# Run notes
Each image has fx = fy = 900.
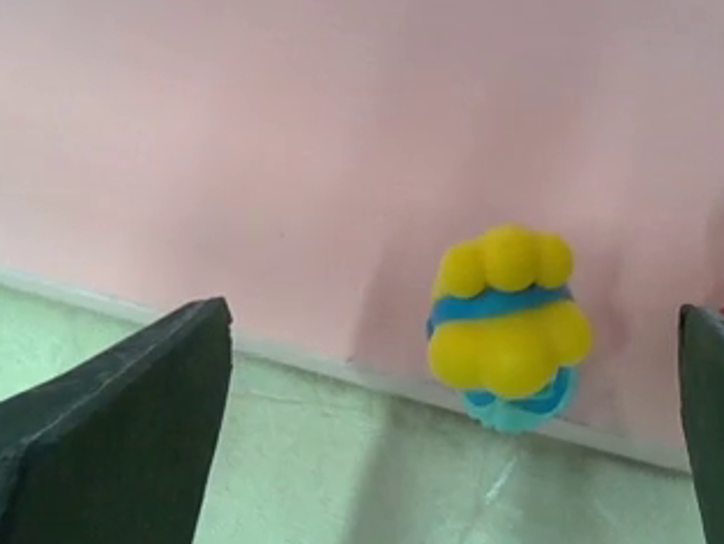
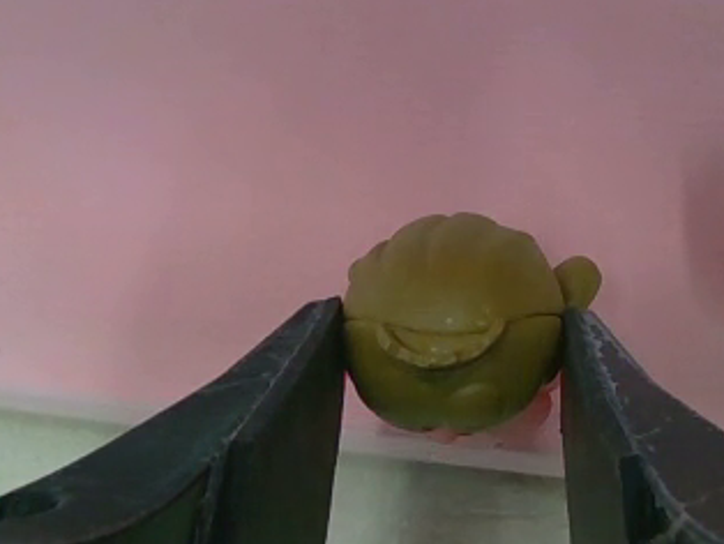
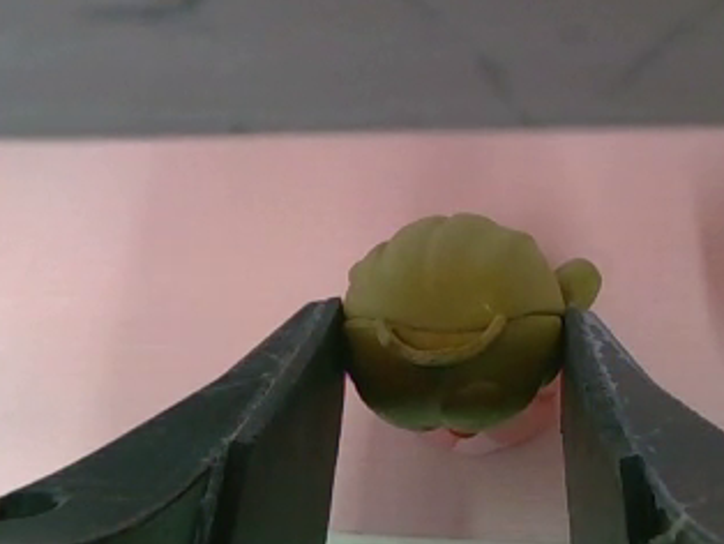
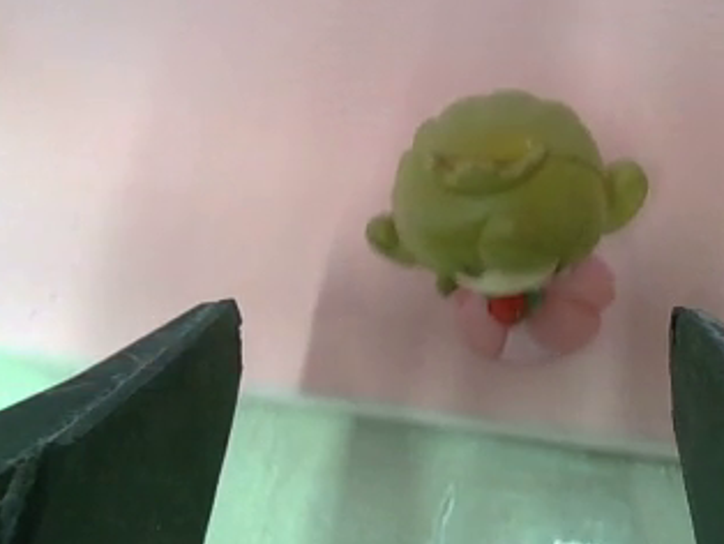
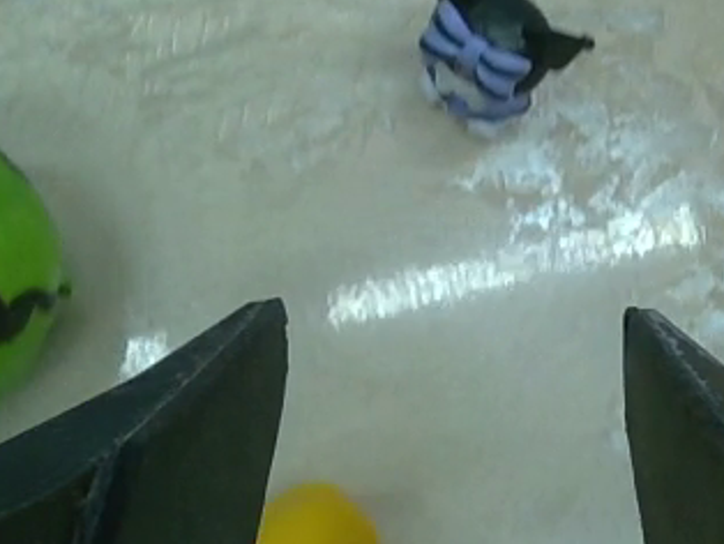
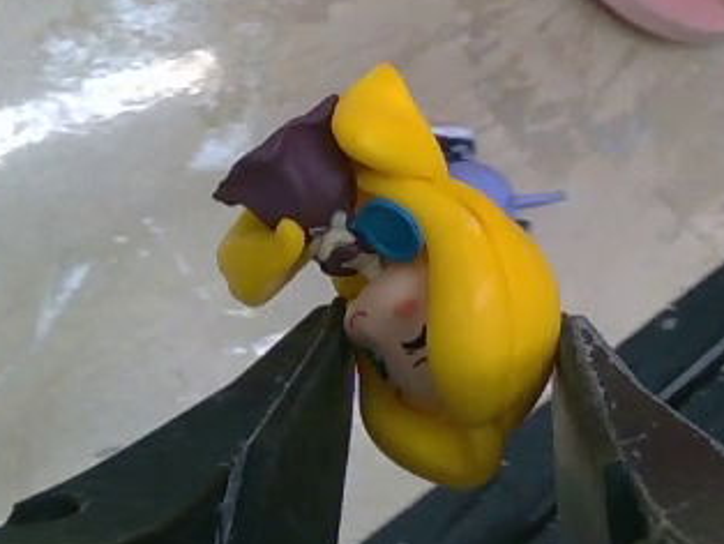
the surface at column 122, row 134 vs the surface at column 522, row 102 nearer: The surface at column 122, row 134.
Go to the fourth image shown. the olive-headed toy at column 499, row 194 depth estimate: 13.2 centimetres.
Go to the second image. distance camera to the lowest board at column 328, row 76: 23.9 centimetres.
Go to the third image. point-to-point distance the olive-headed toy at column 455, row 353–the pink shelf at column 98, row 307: 11.0 centimetres.
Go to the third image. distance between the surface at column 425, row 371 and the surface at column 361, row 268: 2.2 centimetres.
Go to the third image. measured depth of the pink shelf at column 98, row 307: 21.1 centimetres.
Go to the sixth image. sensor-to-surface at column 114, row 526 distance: 7.0 centimetres.
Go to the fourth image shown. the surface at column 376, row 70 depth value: 20.9 centimetres.
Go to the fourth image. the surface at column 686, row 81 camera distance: 18.4 centimetres.
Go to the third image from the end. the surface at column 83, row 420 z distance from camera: 10.2 centimetres.
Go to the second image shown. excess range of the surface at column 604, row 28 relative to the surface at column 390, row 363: 9.7 centimetres.
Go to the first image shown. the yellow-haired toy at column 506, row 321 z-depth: 15.4 centimetres.
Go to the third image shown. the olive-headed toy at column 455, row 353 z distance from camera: 12.7 centimetres.
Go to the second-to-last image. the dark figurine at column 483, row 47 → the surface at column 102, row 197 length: 12.0 centimetres.
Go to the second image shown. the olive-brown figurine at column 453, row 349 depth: 12.6 centimetres.
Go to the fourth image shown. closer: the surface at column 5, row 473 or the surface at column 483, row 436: The surface at column 5, row 473.
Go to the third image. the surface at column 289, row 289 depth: 20.0 centimetres.
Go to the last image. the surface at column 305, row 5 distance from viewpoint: 32.6 centimetres.
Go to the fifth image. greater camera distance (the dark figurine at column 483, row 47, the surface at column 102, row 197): The surface at column 102, row 197.
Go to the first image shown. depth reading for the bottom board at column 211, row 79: 25.2 centimetres.
